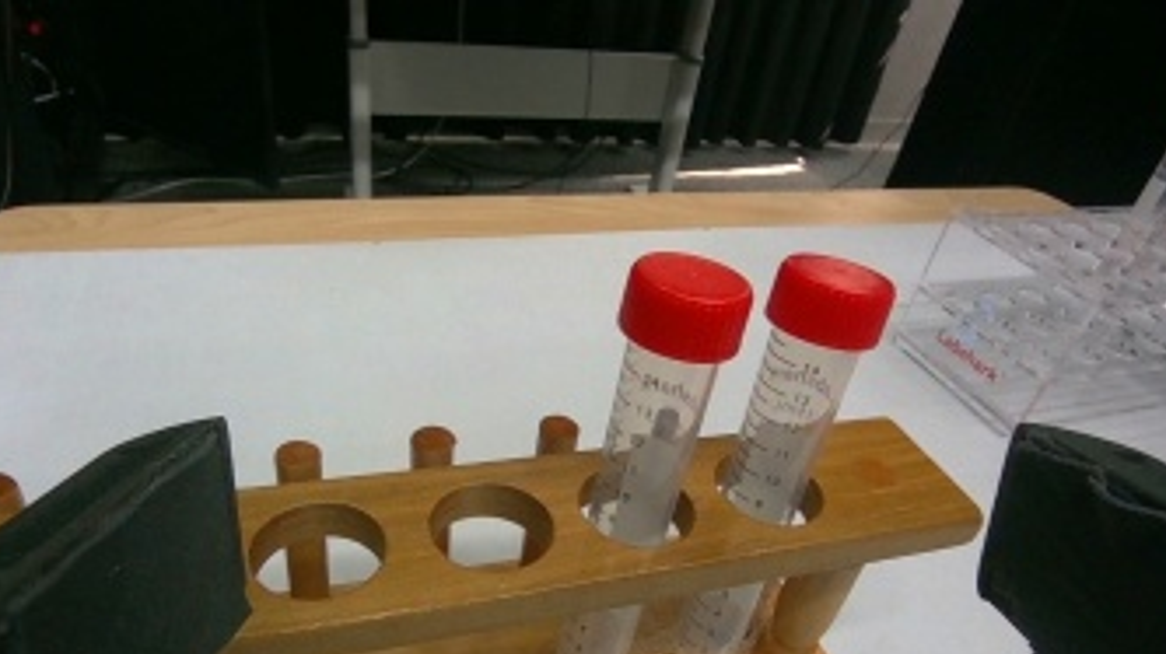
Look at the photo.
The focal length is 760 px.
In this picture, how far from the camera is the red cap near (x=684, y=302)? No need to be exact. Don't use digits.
Five inches
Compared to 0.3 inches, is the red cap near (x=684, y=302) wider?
Yes
